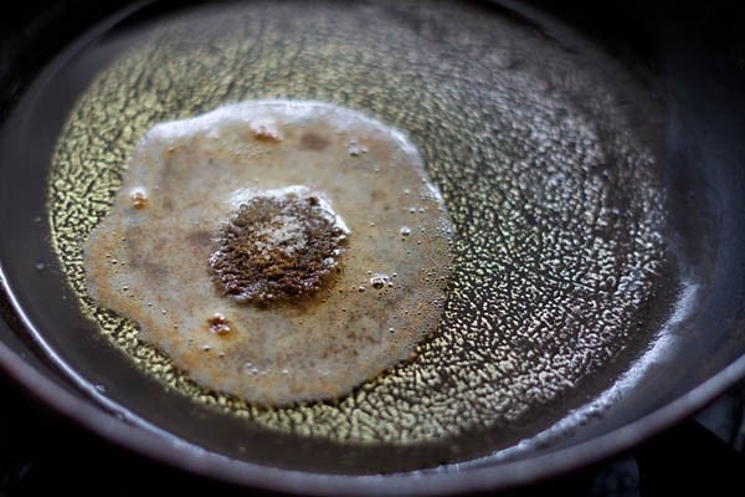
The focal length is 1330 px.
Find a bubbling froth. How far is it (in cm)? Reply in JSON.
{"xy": [276, 250], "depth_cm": 45.0}
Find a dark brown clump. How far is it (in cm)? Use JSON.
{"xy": [277, 249], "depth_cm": 45.0}
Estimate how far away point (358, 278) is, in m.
0.455
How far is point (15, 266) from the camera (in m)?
0.464
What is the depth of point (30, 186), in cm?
48.8
